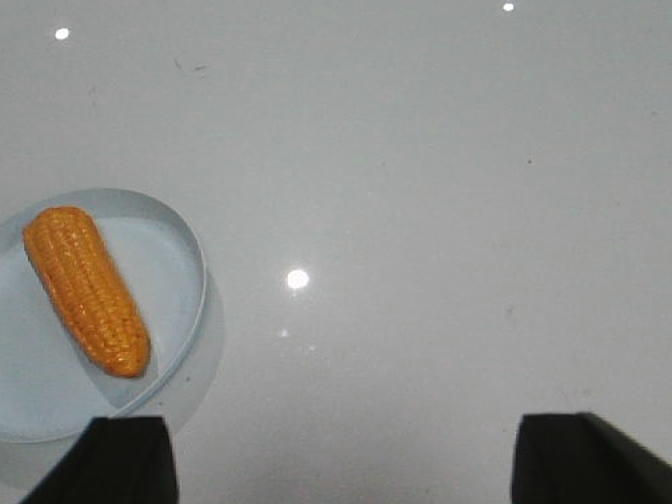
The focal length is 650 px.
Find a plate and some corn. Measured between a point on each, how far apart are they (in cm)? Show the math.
Plate: at (7, 371), depth ≈ 41.8 cm
Corn: at (67, 250), depth ≈ 40.8 cm
Difference across the image ≈ 8.7 cm
Depth difference = 41.8 - 40.8 = 1.0 cm
Total distance = √(difference across the image² + depth difference²) = √(8.7² + 1.0²) = 8.8 cm
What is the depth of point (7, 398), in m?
0.408
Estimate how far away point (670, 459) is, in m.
0.340
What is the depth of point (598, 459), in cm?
9.5
